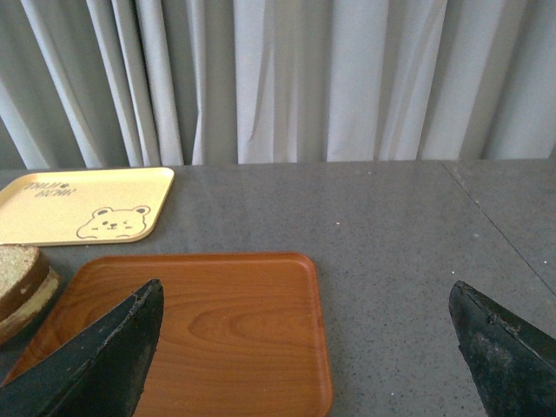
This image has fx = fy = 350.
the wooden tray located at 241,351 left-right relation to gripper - left
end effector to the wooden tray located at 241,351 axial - 158 millimeters
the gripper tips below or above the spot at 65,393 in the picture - above
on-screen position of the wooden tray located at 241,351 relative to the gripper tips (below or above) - below
